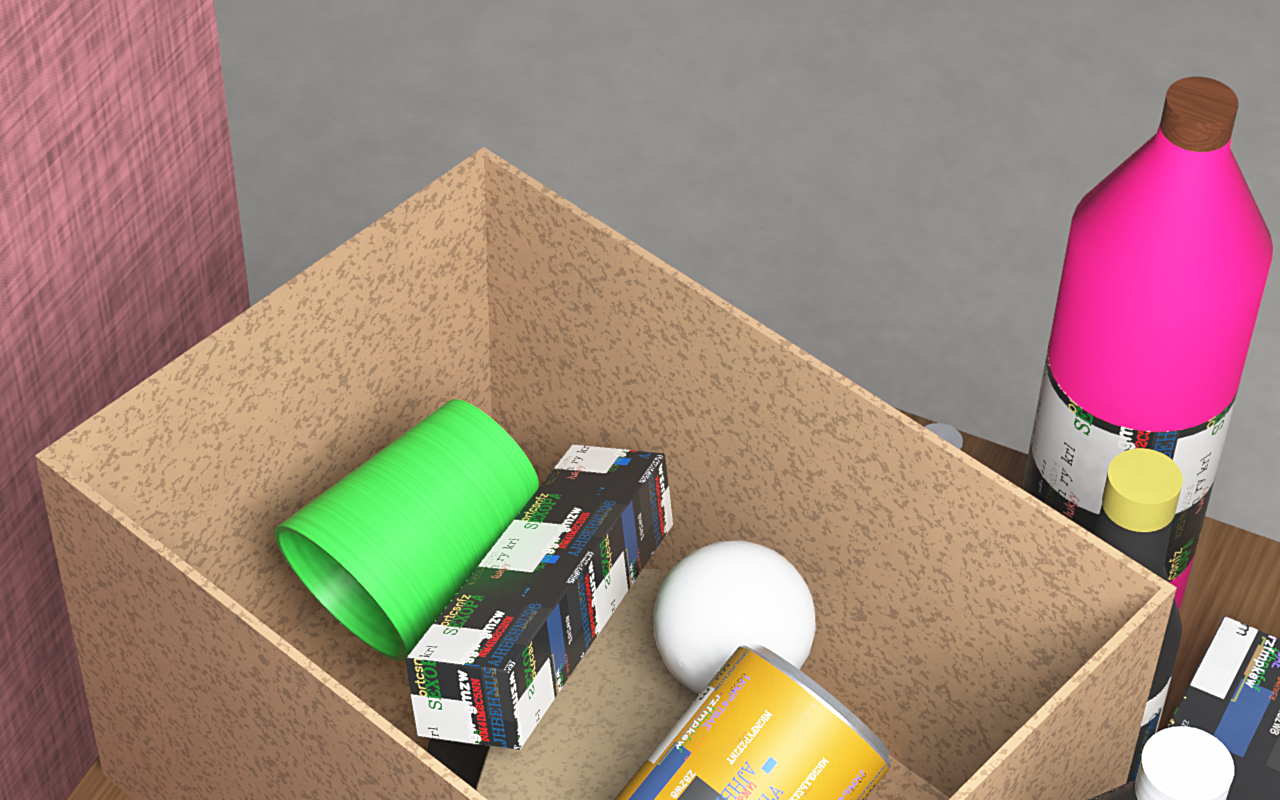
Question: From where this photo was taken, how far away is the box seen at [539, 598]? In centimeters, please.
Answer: About 111.5 cm

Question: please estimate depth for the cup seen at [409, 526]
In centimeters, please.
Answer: About 114.3 cm

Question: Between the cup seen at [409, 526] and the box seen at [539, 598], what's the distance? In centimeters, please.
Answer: About 6.9 cm

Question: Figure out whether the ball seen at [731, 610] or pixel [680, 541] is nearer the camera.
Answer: The ball seen at [731, 610]

